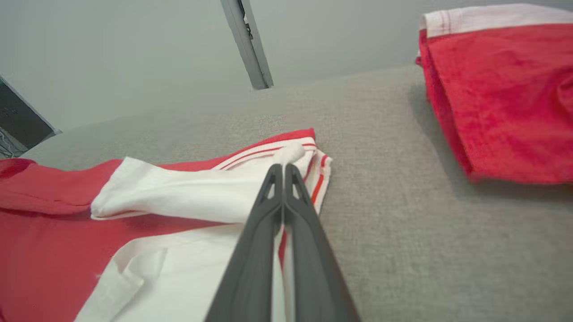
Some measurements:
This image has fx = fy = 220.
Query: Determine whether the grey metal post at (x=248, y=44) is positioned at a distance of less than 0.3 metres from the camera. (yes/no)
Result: no
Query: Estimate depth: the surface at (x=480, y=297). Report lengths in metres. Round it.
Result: 0.09 metres
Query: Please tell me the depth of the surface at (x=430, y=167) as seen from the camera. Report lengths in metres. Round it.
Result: 0.15 metres
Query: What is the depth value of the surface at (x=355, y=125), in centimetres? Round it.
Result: 20 centimetres
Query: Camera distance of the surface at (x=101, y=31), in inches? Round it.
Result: 24 inches
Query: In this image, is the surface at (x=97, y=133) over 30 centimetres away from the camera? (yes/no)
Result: yes
